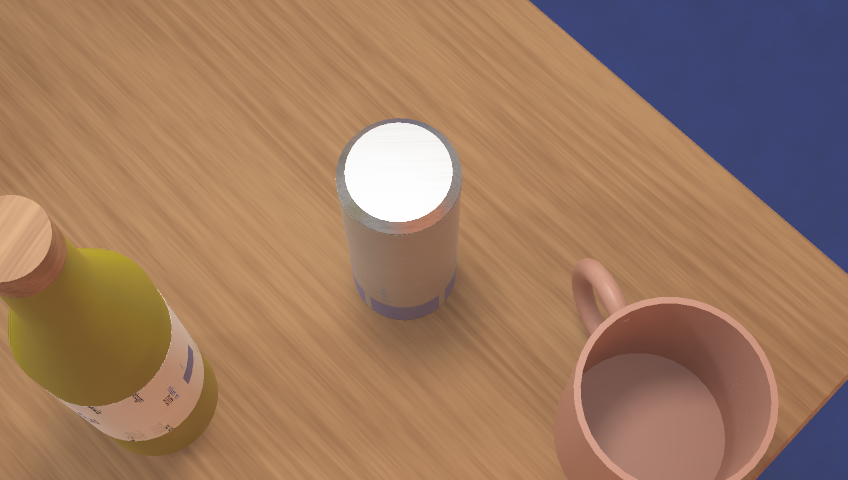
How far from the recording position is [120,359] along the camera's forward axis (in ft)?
1.50

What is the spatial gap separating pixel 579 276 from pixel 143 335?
0.683 feet

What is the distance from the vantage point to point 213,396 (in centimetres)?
59.1

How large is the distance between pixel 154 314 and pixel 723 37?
119.0 centimetres

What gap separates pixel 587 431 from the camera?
0.51m

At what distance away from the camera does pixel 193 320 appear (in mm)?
616

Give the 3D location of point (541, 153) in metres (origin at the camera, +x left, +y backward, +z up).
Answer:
(-0.064, -0.647, 0.047)

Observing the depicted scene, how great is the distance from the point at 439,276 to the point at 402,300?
0.03 m

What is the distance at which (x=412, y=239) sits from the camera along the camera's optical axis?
0.50 metres

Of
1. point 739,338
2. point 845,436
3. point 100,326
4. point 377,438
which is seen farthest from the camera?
point 845,436

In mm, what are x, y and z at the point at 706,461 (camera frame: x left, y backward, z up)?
(-138, -586, -108)

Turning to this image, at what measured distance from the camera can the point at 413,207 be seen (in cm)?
49.3

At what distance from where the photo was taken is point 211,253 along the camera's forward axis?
2.062 ft

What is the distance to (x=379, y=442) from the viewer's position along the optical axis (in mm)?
594

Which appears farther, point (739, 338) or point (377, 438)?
point (377, 438)

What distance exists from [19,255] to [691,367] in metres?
0.34

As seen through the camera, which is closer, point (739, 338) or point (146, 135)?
point (739, 338)
